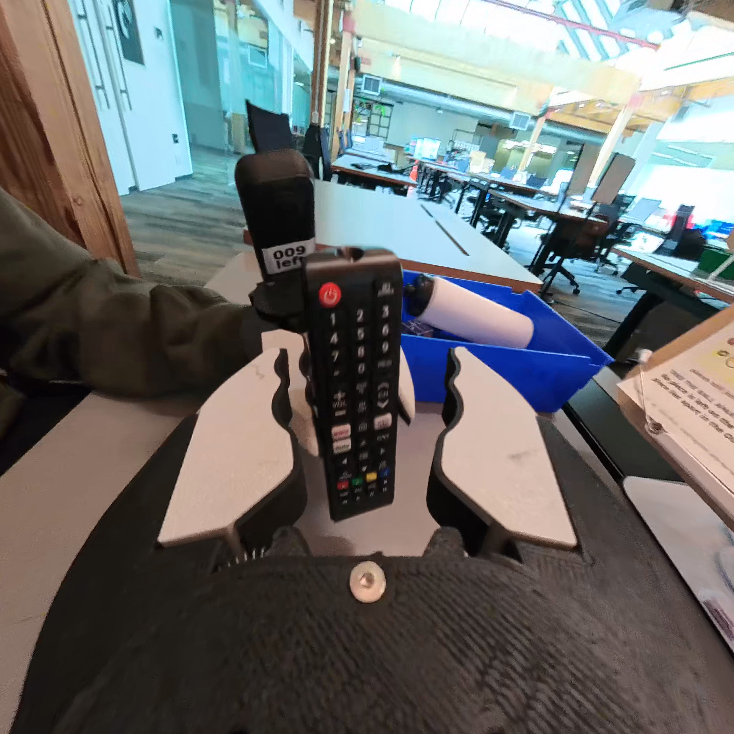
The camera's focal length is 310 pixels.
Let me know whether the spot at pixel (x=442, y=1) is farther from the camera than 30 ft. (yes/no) No.
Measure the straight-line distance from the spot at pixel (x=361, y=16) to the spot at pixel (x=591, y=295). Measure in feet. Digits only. 17.5
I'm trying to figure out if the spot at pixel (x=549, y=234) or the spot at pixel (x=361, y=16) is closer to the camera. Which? spot at pixel (x=549, y=234)
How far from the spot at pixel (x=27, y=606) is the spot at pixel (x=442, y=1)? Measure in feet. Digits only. 23.4
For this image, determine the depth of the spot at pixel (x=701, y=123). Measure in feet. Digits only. 14.9
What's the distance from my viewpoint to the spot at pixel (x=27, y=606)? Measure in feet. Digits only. 0.6
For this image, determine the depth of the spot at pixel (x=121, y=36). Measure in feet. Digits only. 10.2
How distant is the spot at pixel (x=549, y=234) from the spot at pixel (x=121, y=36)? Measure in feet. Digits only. 15.5
